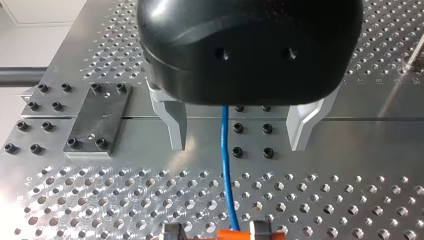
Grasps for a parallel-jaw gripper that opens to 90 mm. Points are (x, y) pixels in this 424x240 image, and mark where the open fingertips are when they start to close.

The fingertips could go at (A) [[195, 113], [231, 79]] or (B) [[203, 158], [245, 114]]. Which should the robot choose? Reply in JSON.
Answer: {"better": "B", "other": "misses"}

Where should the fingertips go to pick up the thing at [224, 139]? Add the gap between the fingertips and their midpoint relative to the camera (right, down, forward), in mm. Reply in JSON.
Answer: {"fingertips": [[214, 163], [251, 119]], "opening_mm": 46, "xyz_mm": [14, 8, 221]}

